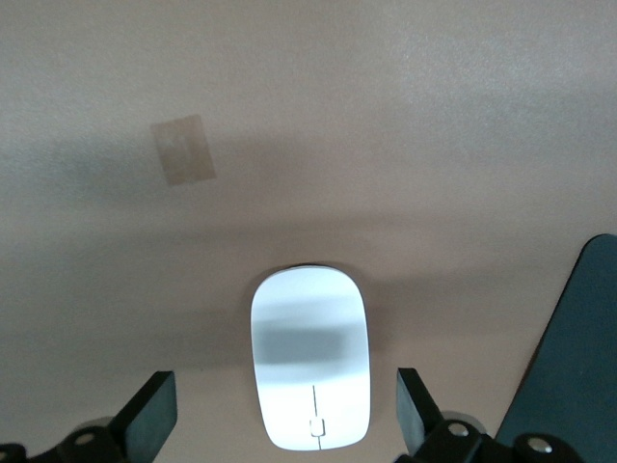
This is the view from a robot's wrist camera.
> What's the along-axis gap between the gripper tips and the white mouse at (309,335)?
24 millimetres.
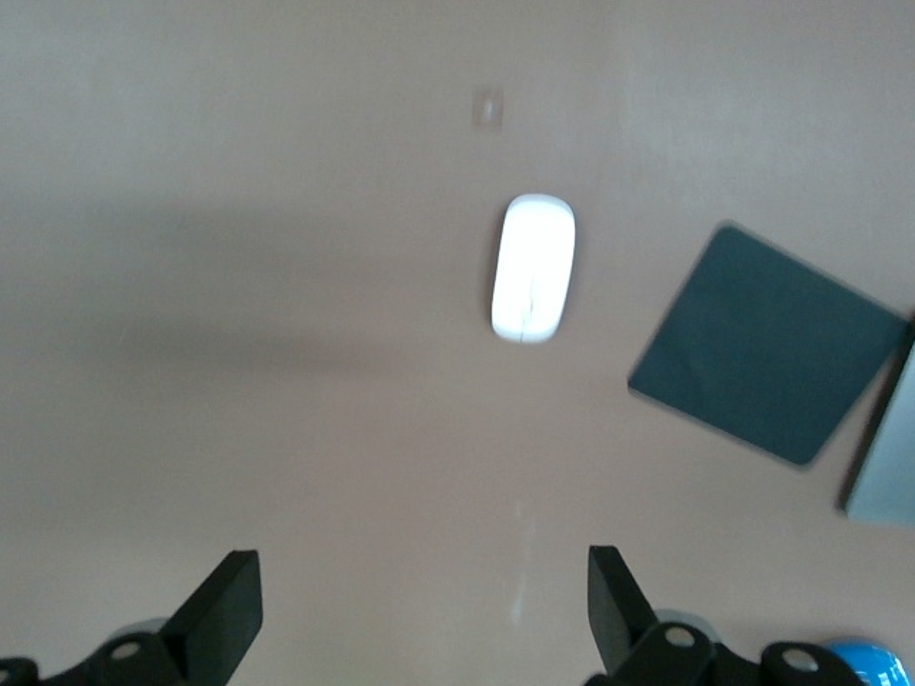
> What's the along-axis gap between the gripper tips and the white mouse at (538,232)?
277 millimetres.
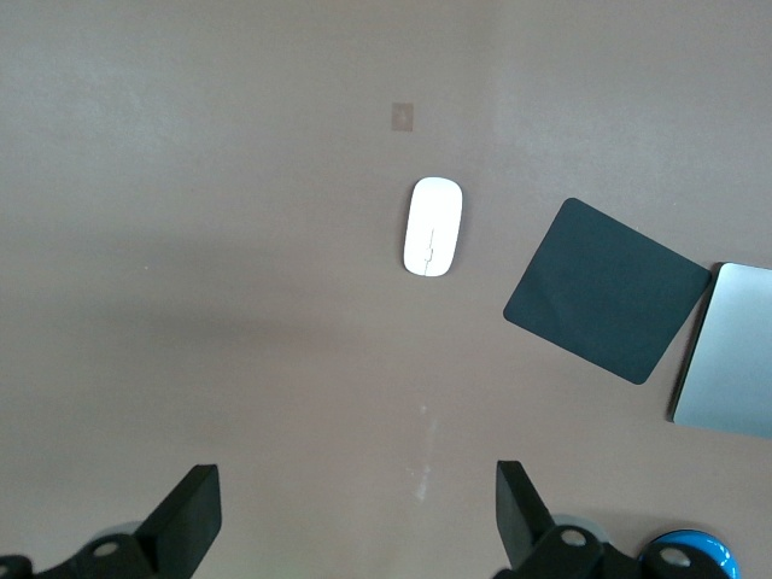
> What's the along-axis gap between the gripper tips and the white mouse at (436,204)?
371 millimetres.
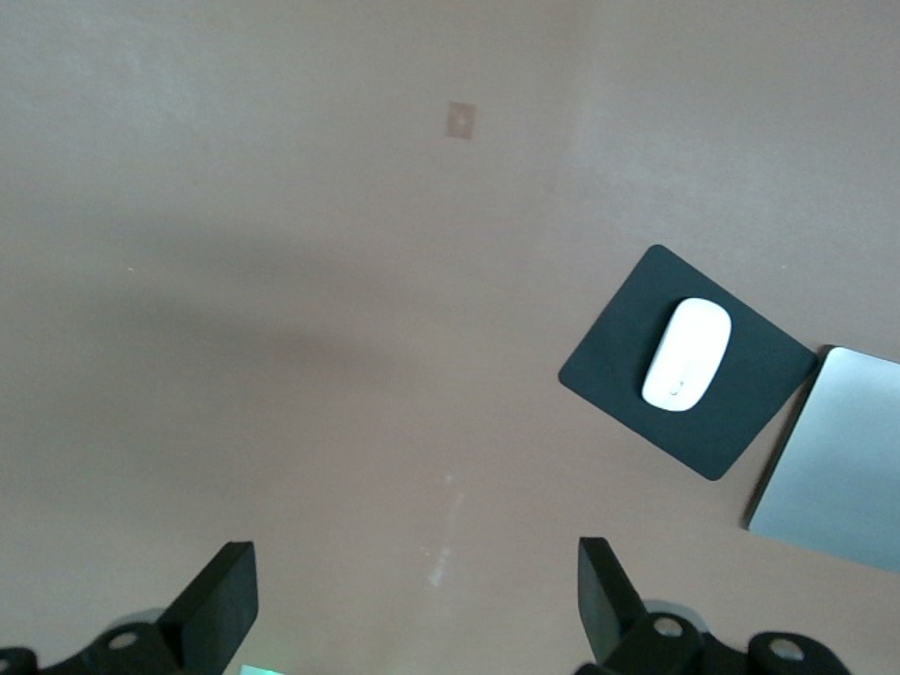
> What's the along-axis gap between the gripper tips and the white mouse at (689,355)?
357 millimetres.
